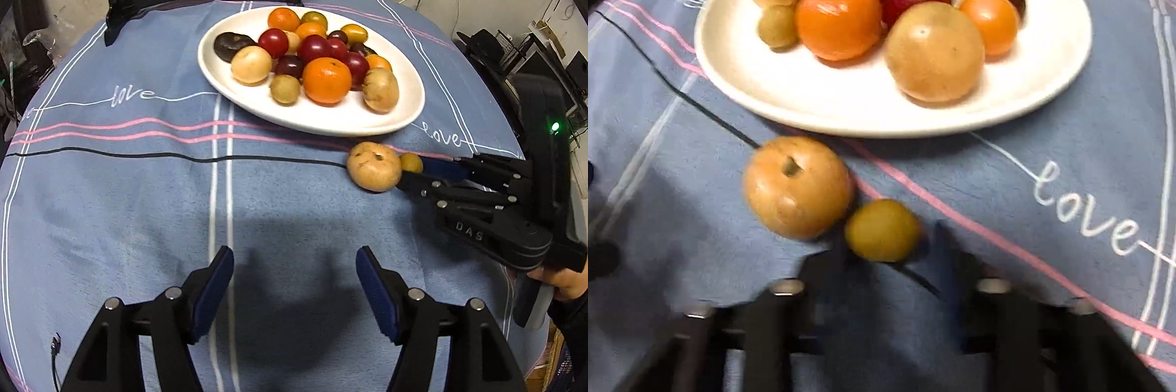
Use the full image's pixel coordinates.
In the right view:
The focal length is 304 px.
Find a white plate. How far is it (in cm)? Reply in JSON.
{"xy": [1043, 87], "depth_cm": 11.5}
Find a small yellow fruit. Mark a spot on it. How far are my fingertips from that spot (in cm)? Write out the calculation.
Where the fingertips would meet: pixel (893, 236), depth: about 12.9 cm
Small yellow fruit: pixel (882, 230), depth: about 10.8 cm
Forward = object depth - fingertip depth = 10.8 - 12.9 = -2.1 cm
Right of the fingertips: about -0.4 cm
Down from the fingertips: about -0.9 cm
Total distance = sqrt(forward^2 + right^2 + down^2) = sqrt((-2.1)^2 + (-0.4)^2 + (-0.9)^2) = 2.3 cm
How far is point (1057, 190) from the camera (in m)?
0.126
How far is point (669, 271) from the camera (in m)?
0.118
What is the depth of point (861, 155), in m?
0.141
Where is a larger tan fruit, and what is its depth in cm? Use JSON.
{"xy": [797, 187], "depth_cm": 11.1}
